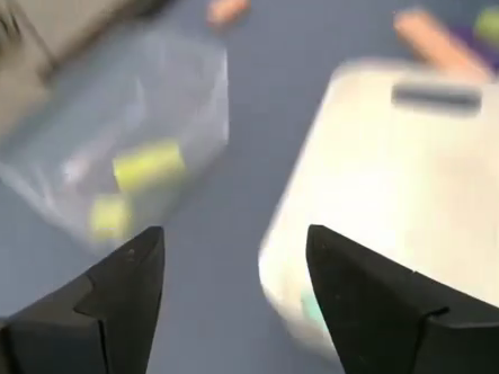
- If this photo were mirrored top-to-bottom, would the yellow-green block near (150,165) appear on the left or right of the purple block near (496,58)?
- Left
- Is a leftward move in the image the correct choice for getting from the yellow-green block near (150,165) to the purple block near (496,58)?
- No
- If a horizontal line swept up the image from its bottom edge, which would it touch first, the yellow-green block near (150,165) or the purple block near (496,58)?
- The yellow-green block
